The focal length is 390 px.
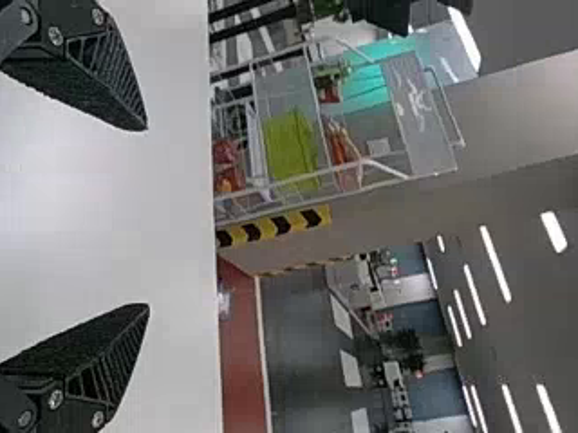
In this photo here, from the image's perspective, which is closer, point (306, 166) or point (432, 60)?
point (306, 166)

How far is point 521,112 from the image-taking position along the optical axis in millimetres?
2178

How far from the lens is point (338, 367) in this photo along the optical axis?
233.18 inches

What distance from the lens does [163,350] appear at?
17.01 inches

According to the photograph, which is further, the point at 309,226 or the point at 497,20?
the point at 497,20

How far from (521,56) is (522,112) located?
2.002 m

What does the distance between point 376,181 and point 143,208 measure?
1.943 meters

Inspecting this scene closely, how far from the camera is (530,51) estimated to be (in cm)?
346.7

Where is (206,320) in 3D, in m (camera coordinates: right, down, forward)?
(-0.112, 0.142, 0.538)

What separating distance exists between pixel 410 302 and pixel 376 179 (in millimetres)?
10087

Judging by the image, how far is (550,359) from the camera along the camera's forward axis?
4.733 m

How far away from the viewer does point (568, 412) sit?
4.550m

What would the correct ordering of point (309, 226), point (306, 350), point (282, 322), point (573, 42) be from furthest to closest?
point (306, 350), point (282, 322), point (573, 42), point (309, 226)

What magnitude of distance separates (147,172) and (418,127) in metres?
1.596

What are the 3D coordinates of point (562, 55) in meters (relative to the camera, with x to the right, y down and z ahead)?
(1.614, -0.954, 2.247)

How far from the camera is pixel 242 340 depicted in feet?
9.216

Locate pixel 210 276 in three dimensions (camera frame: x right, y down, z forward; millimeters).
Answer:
(-114, 88, 576)

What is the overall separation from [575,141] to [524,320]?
13.796ft

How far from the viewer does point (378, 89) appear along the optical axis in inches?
94.81

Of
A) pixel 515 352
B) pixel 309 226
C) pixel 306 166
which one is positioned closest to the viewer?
pixel 306 166

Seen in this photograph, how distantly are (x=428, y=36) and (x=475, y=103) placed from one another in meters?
0.677

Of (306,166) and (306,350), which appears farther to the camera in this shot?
(306,350)

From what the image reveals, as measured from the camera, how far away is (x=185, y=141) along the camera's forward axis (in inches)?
23.96
